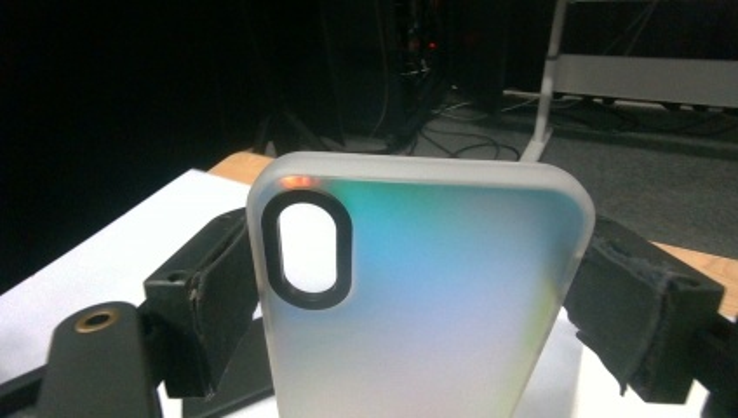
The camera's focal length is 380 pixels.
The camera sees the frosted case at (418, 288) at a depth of 0.3 feet.
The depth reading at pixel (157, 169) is 4.0 feet.
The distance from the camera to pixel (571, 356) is 1.0 feet.
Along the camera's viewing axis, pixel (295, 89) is 5.0 feet out.
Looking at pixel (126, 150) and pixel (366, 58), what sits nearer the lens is pixel (126, 150).
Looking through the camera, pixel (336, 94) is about 4.8 feet away.
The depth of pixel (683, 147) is 5.0 feet.
